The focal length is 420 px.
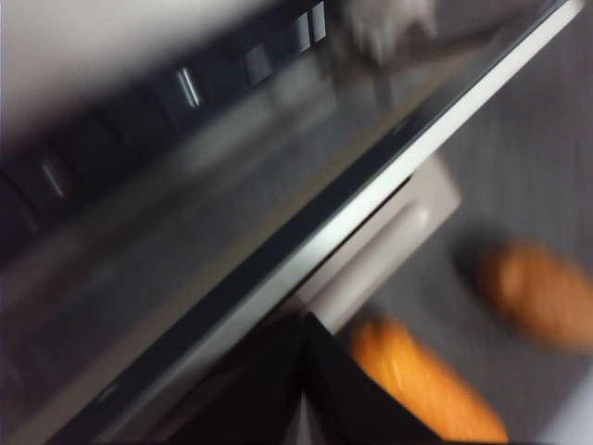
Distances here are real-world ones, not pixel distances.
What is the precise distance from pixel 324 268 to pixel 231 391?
64 millimetres

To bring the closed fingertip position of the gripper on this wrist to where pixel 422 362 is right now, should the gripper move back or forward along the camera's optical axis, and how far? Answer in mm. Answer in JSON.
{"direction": "forward", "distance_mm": 138}

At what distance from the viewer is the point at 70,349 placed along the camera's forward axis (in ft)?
0.84

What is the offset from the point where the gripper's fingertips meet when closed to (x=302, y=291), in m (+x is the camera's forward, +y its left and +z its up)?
(0.009, 0.001, 0.008)

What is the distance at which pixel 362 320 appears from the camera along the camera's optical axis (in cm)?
29.9

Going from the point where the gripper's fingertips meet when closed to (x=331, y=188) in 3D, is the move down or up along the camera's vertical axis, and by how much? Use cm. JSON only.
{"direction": "up", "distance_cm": 4.0}

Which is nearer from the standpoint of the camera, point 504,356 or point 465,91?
point 465,91

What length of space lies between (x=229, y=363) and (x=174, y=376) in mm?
13

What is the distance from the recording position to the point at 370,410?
0.07 meters

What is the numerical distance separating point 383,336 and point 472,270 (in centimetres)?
10.2

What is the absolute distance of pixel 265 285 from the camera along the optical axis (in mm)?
105

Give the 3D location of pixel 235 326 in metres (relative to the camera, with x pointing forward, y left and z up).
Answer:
(0.103, 0.017, -0.025)

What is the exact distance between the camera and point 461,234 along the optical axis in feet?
1.06

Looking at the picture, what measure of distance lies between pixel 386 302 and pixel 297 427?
0.21 m

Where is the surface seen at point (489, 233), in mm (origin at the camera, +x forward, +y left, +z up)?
(329, -145, -8)

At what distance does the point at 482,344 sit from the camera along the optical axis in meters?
0.31

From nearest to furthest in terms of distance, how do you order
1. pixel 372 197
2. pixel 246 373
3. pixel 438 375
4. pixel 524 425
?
pixel 246 373
pixel 372 197
pixel 438 375
pixel 524 425

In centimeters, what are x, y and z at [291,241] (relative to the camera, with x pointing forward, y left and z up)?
(11.1, 0.3, -0.5)

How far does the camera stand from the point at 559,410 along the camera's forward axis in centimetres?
31.5

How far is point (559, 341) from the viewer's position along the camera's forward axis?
28.4cm

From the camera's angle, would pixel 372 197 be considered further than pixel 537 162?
No

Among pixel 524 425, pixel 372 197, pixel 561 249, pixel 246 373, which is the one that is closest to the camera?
pixel 246 373

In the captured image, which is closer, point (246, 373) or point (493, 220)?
point (246, 373)

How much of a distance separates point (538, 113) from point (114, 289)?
14.14 inches

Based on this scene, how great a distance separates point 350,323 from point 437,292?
71 mm

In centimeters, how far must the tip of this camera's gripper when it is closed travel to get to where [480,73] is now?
9.0

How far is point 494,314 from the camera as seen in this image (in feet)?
1.04
